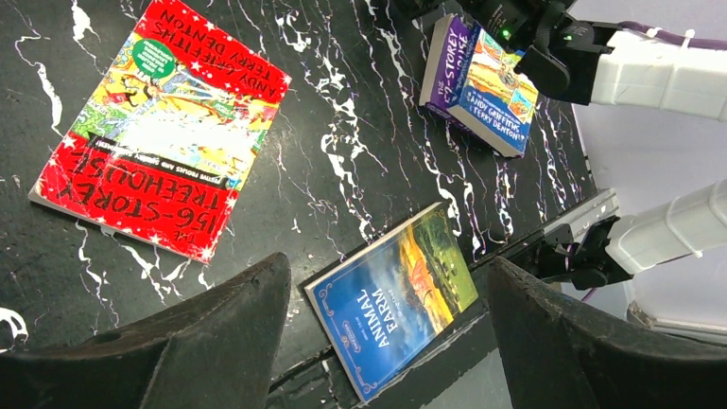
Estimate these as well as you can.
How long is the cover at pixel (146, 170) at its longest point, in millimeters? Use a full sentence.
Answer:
In real life, the cover at pixel (146, 170) is about 194 mm long.
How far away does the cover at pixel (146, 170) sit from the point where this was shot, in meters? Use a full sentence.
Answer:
The range from the camera to the cover at pixel (146, 170) is 0.320 m.
